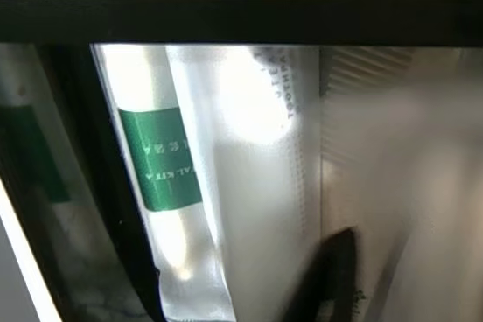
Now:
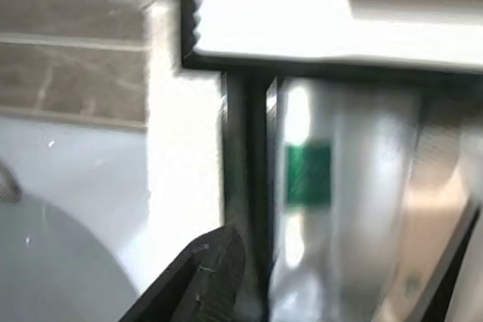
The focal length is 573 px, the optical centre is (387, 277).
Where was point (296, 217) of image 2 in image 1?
[167, 214]
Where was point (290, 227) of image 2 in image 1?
[162, 227]
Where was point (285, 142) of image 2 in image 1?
[117, 106]
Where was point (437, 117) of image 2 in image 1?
[348, 44]
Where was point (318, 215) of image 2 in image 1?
[195, 213]
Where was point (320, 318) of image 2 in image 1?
out of view
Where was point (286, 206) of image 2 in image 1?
[148, 202]
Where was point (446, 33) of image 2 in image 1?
out of view
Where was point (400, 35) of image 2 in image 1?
out of view
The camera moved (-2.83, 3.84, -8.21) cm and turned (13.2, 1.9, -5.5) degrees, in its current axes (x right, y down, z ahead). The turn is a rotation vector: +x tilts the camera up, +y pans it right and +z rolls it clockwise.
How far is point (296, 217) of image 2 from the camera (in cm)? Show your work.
In image 1: (167, 214)
Lens distortion: small
With the camera's turn undone = (167, 214) rotated by (-13.2, -1.9, 5.5) degrees = (146, 324)
Parallax in x = 146 − 296 = -150 px
Pixels from centre = 146 − 387 = -241 px
Depth = (focal length × move right − pixels from centre × move ahead) ÷ parallax = (573 × (-2.83) − (-241) × (-8.21)) ÷ (-150) = (-1621.59 − 1978.61) ÷ (-150) = -3600.2 ÷ (-150) = 24.0 cm
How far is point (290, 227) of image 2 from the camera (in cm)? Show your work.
In image 1: (162, 227)
Lens distortion: small
With the camera's turn undone = (162, 227) rotated by (-13.2, -1.9, 5.5) degrees = (139, 337)
Parallax in x = 139 − 290 = -151 px
Pixels from centre = 139 − 387 = -248 px
Depth = (focal length × move right − pixels from centre × move ahead) ÷ parallax = (573 × (-2.83) − (-248) × (-8.21)) ÷ (-151) = (-1621.59 − 2036.08) ÷ (-151) = -3657.67 ÷ (-151) = 24.2 cm
